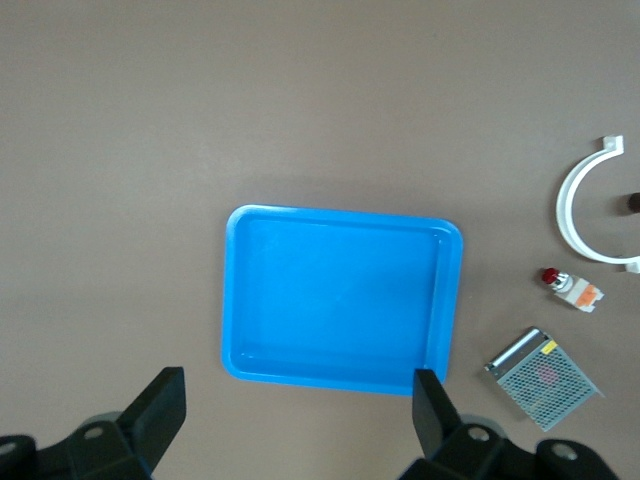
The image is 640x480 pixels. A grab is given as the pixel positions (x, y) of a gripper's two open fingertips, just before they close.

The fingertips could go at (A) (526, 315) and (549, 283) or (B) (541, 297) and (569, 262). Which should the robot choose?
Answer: B

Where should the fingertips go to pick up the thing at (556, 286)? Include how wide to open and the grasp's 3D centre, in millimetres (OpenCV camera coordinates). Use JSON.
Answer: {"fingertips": [[554, 303], [578, 270]], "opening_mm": 58, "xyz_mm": [359, 63, 566]}

